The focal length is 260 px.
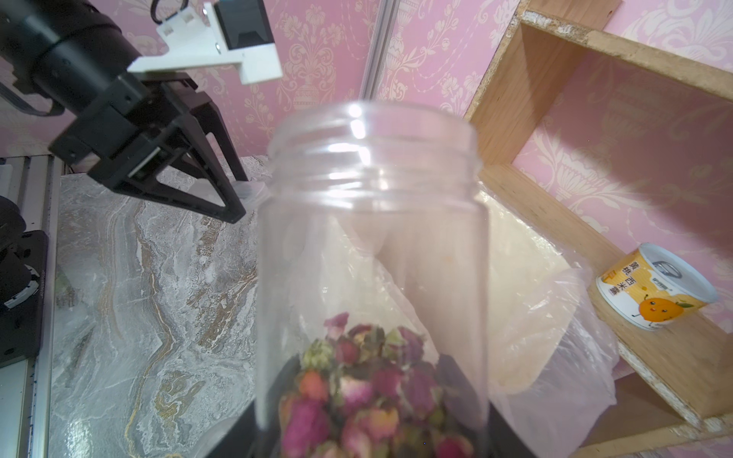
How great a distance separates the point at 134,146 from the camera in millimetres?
155

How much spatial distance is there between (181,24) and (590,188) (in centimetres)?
59.8

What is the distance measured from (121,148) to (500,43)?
1.346 ft

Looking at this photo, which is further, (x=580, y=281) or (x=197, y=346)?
(x=197, y=346)

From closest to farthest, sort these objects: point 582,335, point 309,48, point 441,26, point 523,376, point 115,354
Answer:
point 523,376 < point 582,335 < point 115,354 < point 441,26 < point 309,48

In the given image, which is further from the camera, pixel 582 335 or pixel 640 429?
pixel 640 429

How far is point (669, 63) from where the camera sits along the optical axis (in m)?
0.219

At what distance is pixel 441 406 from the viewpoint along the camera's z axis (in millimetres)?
48

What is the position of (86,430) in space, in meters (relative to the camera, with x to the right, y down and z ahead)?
(-0.301, 0.206, 0.276)

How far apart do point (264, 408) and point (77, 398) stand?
0.399 meters

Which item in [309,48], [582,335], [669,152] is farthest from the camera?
[309,48]

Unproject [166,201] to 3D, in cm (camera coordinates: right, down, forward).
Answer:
(-14.3, -1.5, 18.3)

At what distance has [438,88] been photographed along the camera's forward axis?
651 millimetres

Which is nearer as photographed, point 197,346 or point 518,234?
point 518,234

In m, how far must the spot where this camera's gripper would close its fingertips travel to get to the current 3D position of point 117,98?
0.189

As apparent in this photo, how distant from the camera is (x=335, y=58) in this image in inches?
28.03

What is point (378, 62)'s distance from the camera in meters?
0.771

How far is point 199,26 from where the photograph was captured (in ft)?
0.536

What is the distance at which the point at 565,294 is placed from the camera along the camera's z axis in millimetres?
219

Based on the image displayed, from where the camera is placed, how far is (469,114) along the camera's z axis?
1.265 ft

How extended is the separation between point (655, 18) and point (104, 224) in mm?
901

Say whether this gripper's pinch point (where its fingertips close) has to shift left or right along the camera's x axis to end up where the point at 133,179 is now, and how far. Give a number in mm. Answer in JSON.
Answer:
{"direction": "left", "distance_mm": 151}

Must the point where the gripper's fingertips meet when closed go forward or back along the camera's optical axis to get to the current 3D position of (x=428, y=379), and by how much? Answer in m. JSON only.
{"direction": "back", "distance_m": 0.047}

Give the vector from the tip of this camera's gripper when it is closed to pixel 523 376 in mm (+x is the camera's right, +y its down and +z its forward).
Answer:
(96, 37, 63)

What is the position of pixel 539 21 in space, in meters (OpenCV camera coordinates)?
(0.198, -0.218, 0.295)

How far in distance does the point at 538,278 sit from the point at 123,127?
35.9cm
